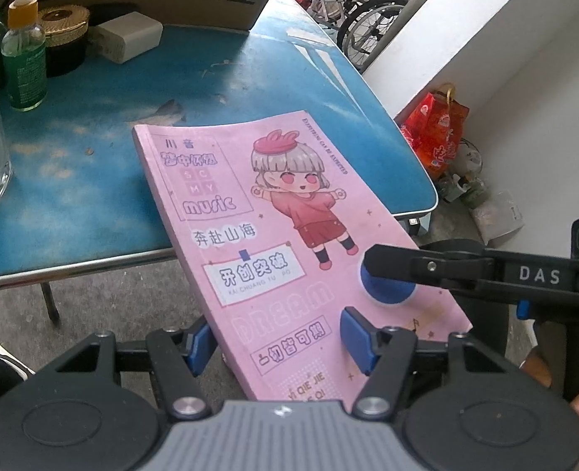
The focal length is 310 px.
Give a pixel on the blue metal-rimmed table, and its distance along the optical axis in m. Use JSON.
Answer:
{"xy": [69, 216], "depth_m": 0.138}

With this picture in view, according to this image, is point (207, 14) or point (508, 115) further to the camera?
point (508, 115)

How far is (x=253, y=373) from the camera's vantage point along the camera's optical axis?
0.393 ft

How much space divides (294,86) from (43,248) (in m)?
0.272

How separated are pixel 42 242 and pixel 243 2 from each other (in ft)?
1.024

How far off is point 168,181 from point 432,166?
1253 millimetres

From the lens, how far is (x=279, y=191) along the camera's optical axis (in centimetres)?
19.0

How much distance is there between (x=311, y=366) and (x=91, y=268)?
4.70 inches

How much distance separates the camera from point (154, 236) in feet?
0.518

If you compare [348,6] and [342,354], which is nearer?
[342,354]

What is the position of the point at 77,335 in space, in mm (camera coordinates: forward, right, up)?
(481, -415, -195)

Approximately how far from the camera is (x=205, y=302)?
12.7 centimetres

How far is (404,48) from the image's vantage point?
111.0 centimetres

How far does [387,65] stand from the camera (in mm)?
1206

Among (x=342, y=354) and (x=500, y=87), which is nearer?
(x=342, y=354)

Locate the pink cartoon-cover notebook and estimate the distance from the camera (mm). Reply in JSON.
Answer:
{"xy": [261, 224], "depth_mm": 170}

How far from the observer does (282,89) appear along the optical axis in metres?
0.284

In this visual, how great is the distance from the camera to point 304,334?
0.467ft

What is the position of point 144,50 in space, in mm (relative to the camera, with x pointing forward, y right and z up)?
(217, -126, 164)
